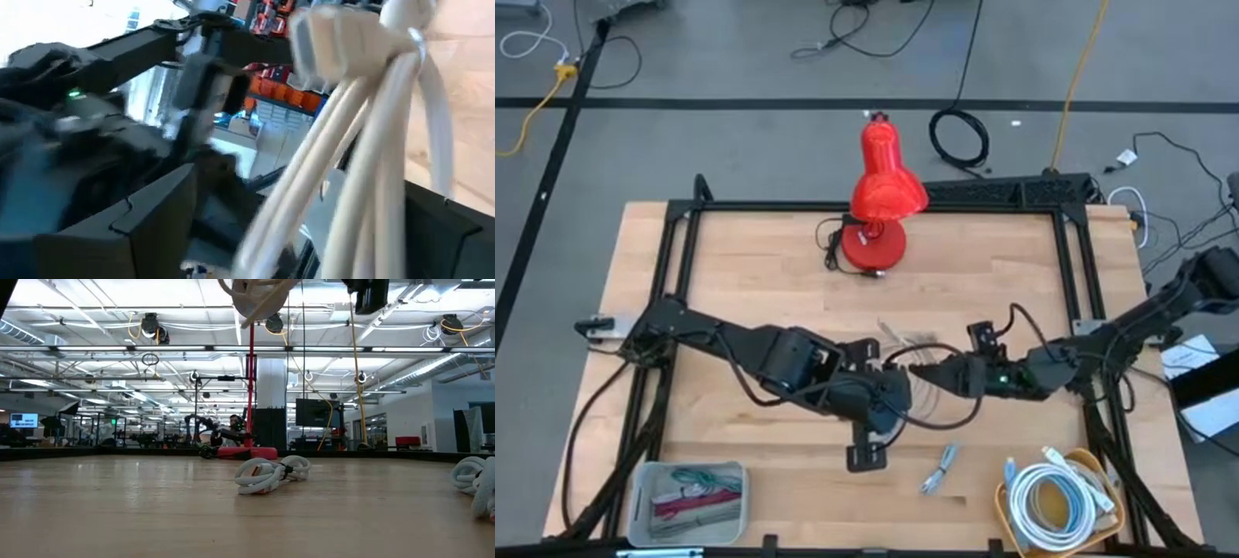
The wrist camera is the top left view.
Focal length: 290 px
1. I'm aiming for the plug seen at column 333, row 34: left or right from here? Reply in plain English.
Measured against the claw, the plug seen at column 333, row 34 lies right.
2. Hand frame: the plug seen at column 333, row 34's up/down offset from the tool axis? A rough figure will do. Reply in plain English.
The vertical component of the plug seen at column 333, row 34's offset from the gripper axis, in the wrist image, is 5 cm up.
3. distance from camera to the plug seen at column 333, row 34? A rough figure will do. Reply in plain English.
The z-distance from the camera to the plug seen at column 333, row 34 is 8 cm.
